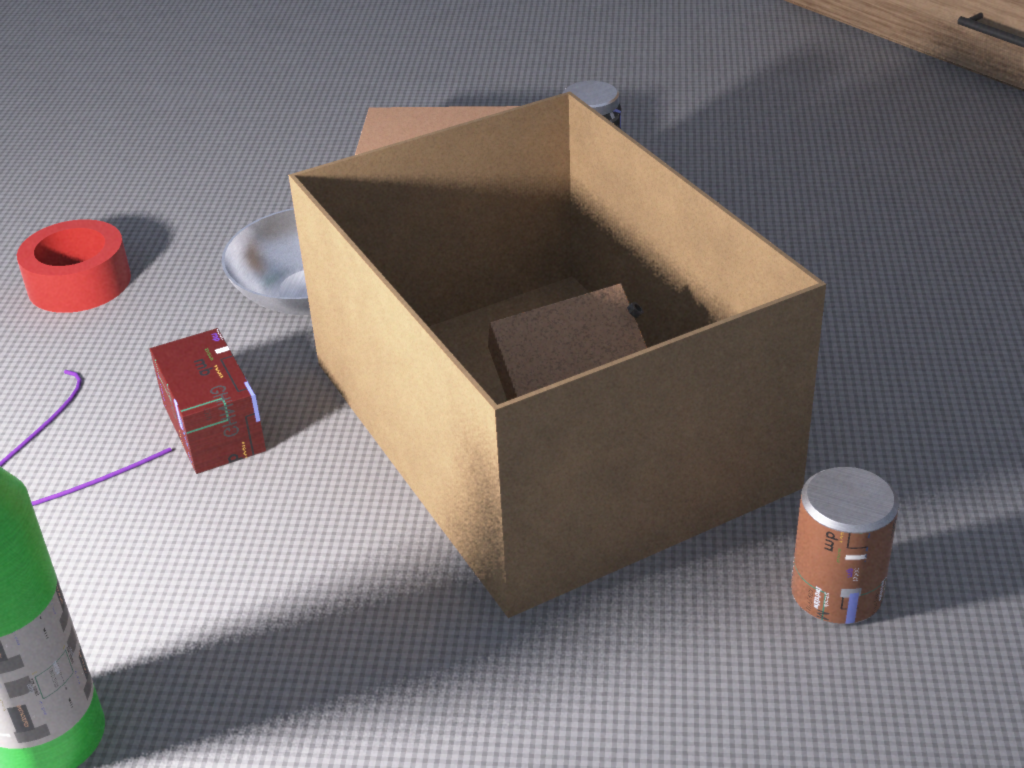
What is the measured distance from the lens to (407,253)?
142.3 centimetres

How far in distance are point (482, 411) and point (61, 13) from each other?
1.418 m

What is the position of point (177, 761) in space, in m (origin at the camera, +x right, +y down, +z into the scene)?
(-0.250, 0.282, 1.071)

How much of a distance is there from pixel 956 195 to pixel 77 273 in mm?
987

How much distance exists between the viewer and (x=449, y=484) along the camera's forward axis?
1190 mm

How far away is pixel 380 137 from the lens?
1.667 metres

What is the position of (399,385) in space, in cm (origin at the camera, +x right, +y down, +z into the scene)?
(-9.6, 0.1, 122.3)

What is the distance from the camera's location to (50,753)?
1.048 metres

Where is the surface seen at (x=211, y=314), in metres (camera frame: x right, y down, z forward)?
(-0.321, -0.074, 1.527)

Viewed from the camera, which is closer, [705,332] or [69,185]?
[705,332]

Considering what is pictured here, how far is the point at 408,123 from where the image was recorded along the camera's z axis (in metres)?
1.691

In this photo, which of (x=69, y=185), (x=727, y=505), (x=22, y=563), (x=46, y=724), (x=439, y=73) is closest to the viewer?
(x=22, y=563)

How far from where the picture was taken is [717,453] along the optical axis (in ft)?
3.896

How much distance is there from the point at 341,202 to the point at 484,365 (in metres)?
0.218

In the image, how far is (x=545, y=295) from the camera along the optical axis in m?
1.523

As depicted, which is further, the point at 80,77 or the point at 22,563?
the point at 80,77

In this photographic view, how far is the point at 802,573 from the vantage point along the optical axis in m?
1.138

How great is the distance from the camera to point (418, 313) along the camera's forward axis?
1.471 m

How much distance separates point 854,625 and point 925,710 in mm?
94

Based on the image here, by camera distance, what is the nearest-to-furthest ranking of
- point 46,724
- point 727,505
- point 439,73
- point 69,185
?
point 46,724 → point 727,505 → point 69,185 → point 439,73

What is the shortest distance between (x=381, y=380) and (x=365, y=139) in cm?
49.0

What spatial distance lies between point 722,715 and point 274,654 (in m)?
0.358
